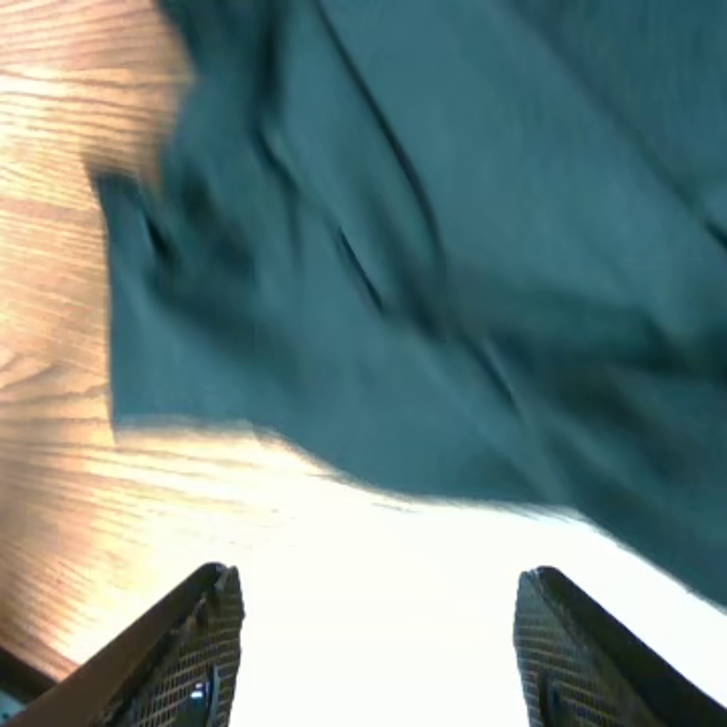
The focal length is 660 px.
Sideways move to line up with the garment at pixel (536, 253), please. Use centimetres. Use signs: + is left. -6.0
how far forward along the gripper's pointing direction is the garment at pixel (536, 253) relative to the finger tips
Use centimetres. 17.5
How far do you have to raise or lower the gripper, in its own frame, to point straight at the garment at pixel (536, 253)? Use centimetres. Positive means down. -0.4
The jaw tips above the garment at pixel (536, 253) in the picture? no
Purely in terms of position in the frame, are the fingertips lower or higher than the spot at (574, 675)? higher
